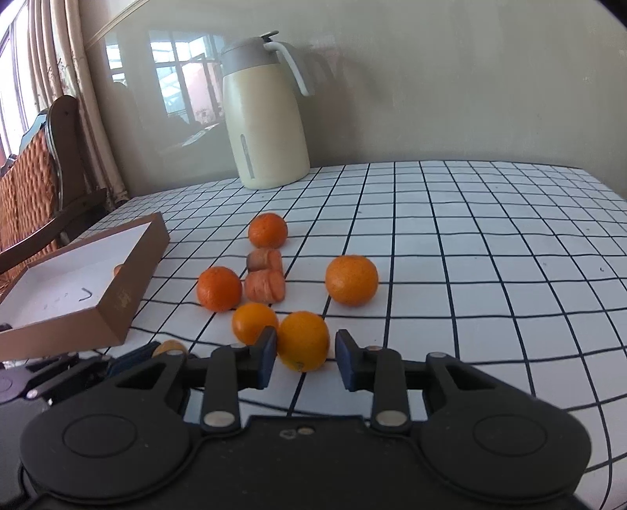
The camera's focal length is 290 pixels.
Camera-wise, the point at column 390, row 492 or the point at column 224, row 354, which is closer? -> the point at column 390, row 492
Camera-wise, the point at column 164, row 317 or the point at column 168, row 266, which is closer? -> the point at column 164, row 317
Camera-wise, the point at column 153, row 236 or the point at column 370, row 305, which is closer? -> the point at column 370, row 305
What's the distance from my viewpoint to the point at column 515, row 282? -> 7.7 inches
If you measured straight from the point at column 515, row 282 to the point at column 390, row 492 with a ruler, what would you get? -> 8.8 inches
What is the direct line distance between the point at column 164, row 317 and the point at column 153, row 236? -> 5.4 inches
